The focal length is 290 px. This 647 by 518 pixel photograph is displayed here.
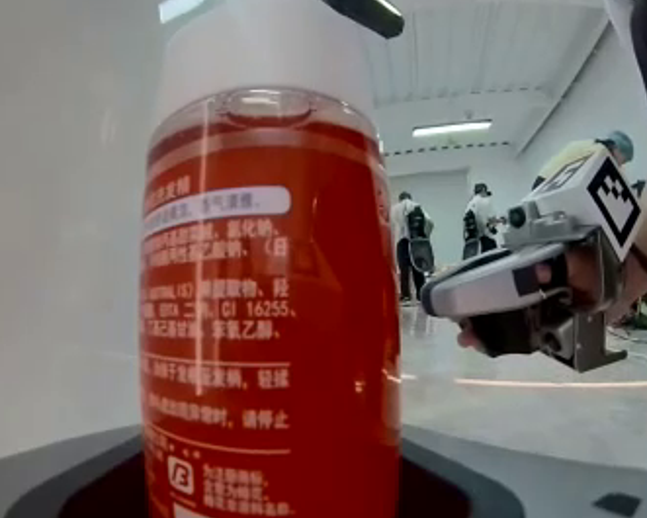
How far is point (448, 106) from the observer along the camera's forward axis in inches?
170.17

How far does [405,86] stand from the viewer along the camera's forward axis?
391.5cm

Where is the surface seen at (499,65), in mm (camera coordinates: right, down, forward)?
(2337, -2482, 3319)

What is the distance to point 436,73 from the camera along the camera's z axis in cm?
356.2

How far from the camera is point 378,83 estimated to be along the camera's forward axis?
150.75 inches

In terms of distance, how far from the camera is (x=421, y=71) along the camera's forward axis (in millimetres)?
3533

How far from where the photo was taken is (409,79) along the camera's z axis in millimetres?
3728

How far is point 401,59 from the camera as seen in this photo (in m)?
3.322

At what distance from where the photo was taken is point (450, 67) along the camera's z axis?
3428mm

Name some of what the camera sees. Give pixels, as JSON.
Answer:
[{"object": "bottle", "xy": [272, 427]}]
